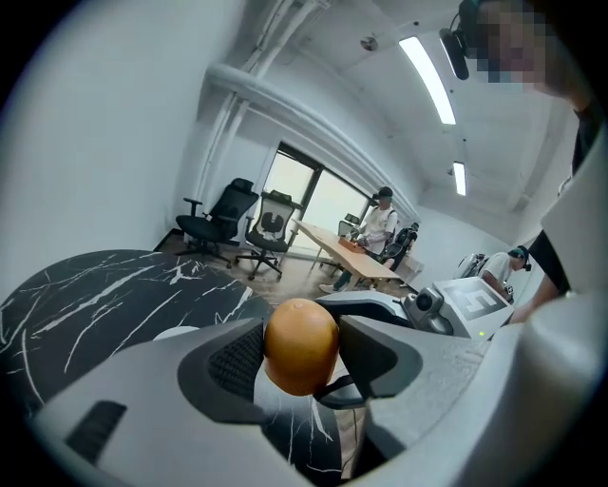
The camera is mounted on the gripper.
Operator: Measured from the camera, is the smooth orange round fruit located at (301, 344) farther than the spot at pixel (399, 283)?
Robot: No
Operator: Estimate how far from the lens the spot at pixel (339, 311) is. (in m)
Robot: About 0.158 meters from the camera.
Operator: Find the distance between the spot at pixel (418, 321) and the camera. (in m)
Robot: Around 0.111 meters.
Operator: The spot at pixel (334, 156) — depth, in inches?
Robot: Somewhere near 86.5 inches.
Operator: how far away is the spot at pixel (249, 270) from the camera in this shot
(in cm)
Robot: About 180.0 centimeters.
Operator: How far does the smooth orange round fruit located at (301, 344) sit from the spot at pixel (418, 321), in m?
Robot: Roughly 0.121 meters.
